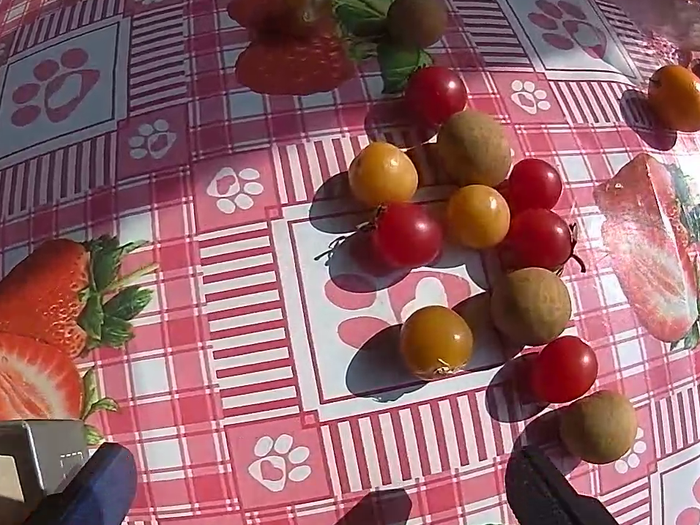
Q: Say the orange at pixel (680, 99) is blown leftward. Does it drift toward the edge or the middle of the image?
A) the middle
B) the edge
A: A)
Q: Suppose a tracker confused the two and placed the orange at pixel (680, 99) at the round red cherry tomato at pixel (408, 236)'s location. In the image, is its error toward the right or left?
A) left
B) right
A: A)
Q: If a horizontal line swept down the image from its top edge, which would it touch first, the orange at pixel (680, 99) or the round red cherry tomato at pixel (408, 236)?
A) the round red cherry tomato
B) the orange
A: B)
